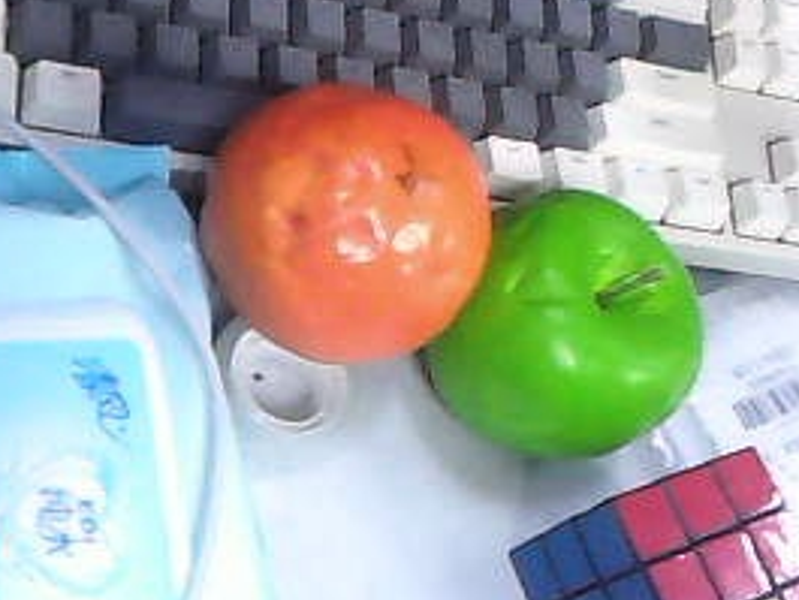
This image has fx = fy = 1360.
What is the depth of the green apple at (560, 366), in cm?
39.9
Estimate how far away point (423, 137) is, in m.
0.353
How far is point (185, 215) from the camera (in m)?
0.378
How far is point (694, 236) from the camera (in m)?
0.458
